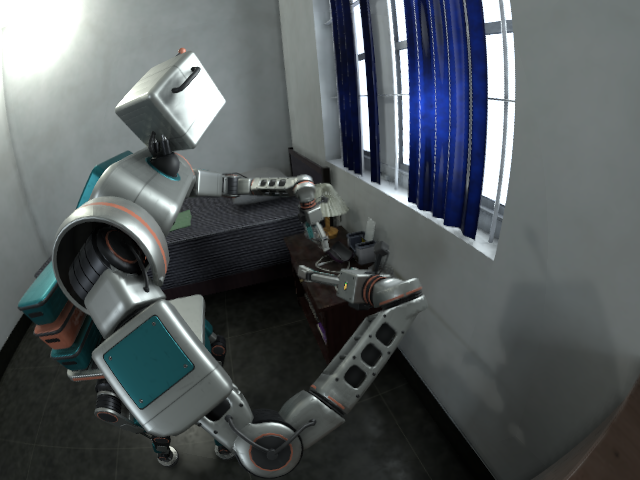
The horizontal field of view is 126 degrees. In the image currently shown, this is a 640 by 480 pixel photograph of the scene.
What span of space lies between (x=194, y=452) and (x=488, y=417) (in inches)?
42.37

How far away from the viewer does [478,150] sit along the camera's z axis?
580mm

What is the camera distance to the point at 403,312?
46.5cm

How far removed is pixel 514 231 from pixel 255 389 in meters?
1.182

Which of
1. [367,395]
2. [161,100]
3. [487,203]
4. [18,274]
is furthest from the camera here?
[18,274]

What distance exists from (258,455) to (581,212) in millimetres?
625

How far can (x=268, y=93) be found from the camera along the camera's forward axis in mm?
2106

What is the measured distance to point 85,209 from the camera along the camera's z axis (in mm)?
320

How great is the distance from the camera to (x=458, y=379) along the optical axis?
0.784m

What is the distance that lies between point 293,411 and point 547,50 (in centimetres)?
71.4

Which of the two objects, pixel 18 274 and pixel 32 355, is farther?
pixel 18 274

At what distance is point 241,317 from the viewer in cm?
161.9

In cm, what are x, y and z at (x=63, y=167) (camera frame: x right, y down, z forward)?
(-219.1, -61.9, 173.7)

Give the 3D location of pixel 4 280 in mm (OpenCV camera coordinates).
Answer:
(-2451, 315, 1268)

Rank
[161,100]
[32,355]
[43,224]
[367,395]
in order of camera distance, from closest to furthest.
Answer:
[161,100]
[367,395]
[32,355]
[43,224]

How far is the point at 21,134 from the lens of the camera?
56.60 inches

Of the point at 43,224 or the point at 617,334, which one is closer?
the point at 617,334

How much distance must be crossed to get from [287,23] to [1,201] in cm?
270.9

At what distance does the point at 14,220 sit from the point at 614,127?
329.4 centimetres

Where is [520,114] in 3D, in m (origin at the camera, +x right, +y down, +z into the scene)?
(0.383, -0.240, 0.425)

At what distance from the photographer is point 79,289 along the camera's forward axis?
320 millimetres

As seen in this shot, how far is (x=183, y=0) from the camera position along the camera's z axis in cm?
153.5

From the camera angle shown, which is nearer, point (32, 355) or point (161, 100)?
point (161, 100)
